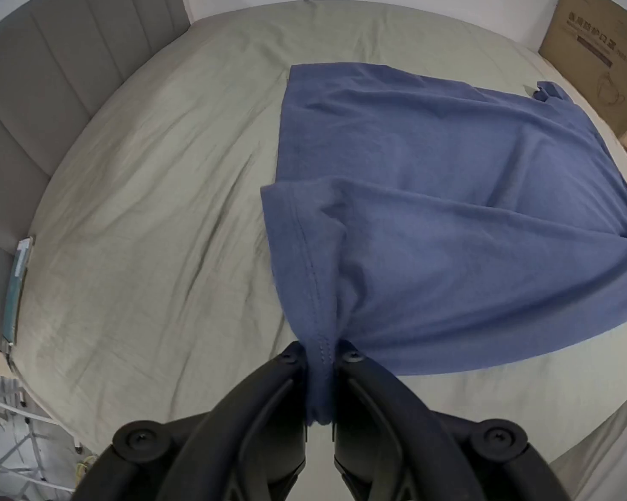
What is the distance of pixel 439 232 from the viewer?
16.1cm

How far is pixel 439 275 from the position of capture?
0.15 metres

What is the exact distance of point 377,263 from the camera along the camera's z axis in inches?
5.94

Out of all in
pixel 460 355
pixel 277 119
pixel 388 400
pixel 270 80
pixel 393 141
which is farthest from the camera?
pixel 270 80

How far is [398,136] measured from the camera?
0.20 meters

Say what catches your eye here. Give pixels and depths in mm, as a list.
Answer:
- shirt (439,225): 163 mm

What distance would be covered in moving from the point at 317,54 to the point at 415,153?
0.26 metres

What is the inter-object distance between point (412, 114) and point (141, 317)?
0.32m

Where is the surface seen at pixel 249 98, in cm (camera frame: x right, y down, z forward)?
(-8.1, -18.8, 25.6)

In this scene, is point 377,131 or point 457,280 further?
point 377,131

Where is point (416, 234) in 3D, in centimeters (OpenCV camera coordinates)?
(7.3, -1.1, 16.1)

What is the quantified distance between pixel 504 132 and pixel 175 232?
14.07 inches

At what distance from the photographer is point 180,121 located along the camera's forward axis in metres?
0.25

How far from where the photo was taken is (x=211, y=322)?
6.09 inches

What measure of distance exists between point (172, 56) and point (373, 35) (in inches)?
18.16

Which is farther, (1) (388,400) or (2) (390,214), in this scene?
(2) (390,214)

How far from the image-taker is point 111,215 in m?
0.20

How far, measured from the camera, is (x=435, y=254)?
154 mm
